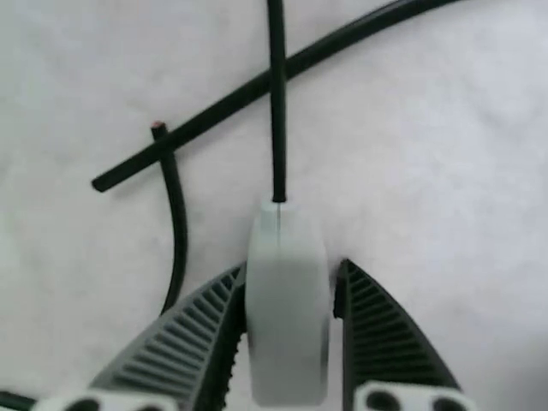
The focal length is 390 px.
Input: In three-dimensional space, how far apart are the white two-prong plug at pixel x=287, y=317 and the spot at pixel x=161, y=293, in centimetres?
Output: 4.6 centimetres.
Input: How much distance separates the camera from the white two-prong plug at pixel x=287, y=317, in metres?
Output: 0.105 metres.
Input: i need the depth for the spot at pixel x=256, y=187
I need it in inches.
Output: 4.3 inches.
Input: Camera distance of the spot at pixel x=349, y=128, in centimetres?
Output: 10.2 centimetres.
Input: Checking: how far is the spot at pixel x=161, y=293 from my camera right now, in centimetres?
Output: 12.7 centimetres.
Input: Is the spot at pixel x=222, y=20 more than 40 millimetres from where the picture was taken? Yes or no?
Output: Yes.
